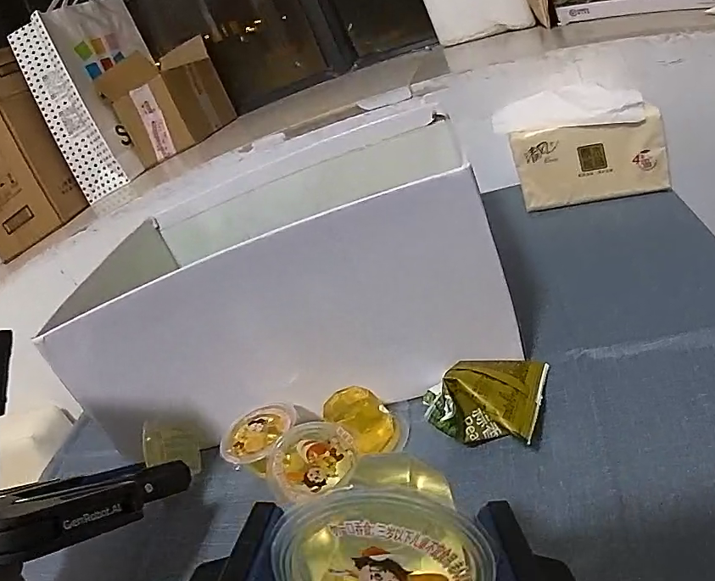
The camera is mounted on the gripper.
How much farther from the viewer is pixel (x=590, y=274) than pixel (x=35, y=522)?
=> 16.1 centimeters.
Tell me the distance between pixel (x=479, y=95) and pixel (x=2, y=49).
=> 87.3 centimeters.
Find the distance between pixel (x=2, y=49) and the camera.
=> 74.5 centimeters.
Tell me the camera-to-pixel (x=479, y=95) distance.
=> 47.6 centimeters.
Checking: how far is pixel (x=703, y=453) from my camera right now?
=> 18.4 centimeters.
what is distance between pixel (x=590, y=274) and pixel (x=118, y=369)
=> 31.0 centimeters.
